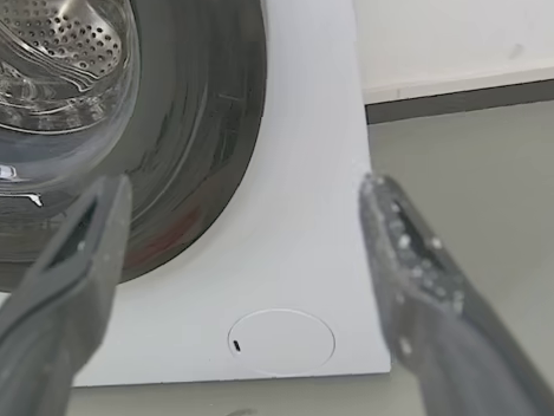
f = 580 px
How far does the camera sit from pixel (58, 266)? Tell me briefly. It's about 89 mm away.
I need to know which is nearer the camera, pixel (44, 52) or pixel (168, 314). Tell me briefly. Pixel (44, 52), I think.
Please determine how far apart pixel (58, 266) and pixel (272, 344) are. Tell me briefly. Roughly 573 mm.
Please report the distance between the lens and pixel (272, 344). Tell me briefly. Pixel (272, 344) sits about 644 mm away.
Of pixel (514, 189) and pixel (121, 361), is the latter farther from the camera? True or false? false
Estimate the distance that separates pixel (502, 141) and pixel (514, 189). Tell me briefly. ~137 mm
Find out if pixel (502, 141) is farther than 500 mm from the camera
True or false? true
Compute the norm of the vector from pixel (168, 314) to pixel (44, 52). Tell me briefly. Roughly 297 mm in a straight line.
